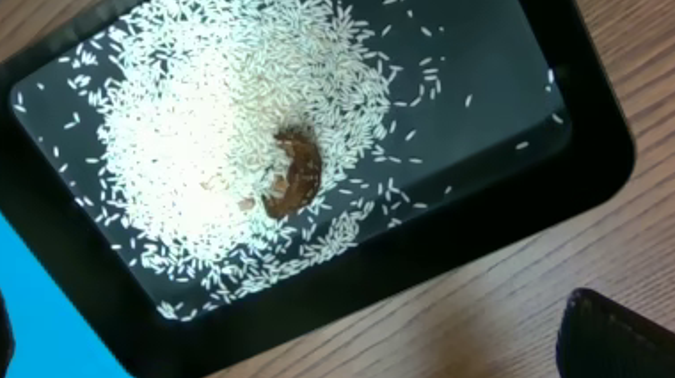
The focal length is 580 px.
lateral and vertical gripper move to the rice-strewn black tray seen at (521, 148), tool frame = 12.1 cm right, 6.9 cm down
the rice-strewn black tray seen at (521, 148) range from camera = 29.2 cm
